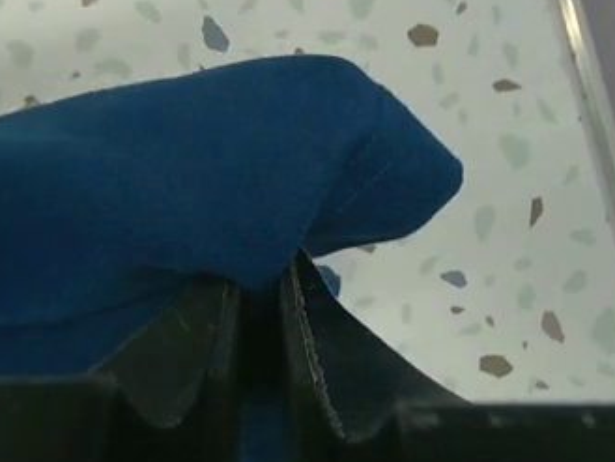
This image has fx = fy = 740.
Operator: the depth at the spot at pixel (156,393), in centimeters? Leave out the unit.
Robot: 7.7
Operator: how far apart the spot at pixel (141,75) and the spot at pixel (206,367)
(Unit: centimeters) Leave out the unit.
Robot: 32.7
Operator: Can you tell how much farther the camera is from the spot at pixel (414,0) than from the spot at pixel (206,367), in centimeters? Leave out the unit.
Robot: 33.9
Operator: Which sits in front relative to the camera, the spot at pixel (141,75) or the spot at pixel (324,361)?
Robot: spot at pixel (324,361)
